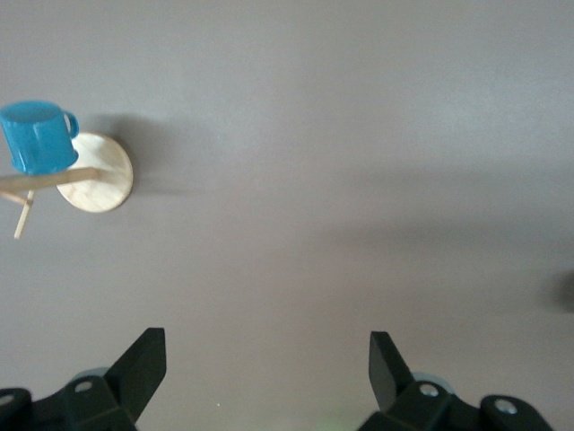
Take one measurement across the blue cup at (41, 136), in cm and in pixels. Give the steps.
Real size: about 8.9 cm
Endpoints: (34, 100), (49, 173)
Size in pixels = sqrt((49 - 34)^2 + (173 - 100)^2) = 75 px
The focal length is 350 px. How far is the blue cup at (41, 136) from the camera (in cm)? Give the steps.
Distance = focal length * real size / size in pixels = 350 * 8.9 / 75 = 41.5 cm
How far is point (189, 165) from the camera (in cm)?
56.9
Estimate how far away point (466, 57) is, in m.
0.522
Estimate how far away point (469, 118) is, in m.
0.542
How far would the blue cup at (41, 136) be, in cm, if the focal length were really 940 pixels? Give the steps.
Distance = focal length * real size / size in pixels = 940 * 8.9 / 75 = 111.5 cm
